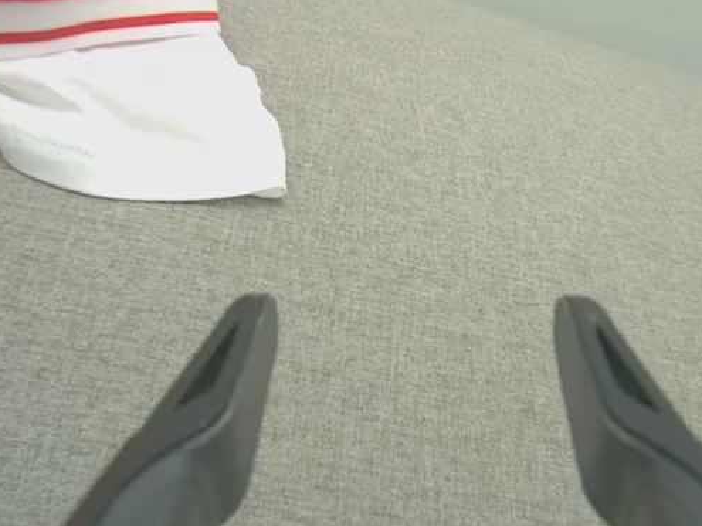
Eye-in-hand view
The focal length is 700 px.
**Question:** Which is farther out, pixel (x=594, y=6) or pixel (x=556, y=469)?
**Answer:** pixel (x=594, y=6)

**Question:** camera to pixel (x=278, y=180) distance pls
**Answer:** about 0.216 meters

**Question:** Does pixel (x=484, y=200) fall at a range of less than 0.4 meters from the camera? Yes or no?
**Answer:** yes

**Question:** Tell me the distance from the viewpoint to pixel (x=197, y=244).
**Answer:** about 0.203 meters

